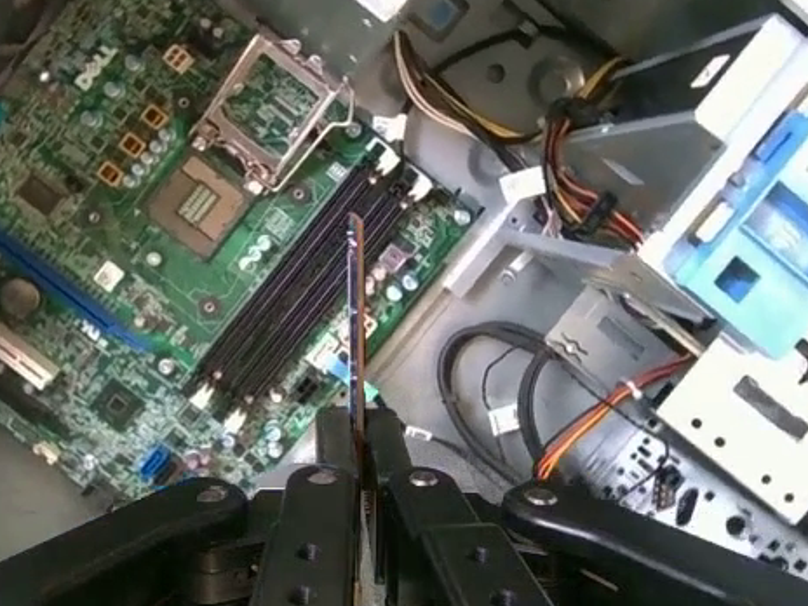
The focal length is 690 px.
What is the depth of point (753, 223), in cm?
21.0
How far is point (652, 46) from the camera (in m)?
0.310
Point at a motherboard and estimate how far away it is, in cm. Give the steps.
Position in the image: (117, 270)
Endpoints: (7, 427), (310, 63)
Apparent size = √((310 - 7)² + (427 - 63)²) = 474 px
Actual size ≈ 24.8 cm
Depth = focal length · actual size / apparent size = 690 · 24.8 / 474 = 36.1 cm
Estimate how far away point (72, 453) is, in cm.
36.7
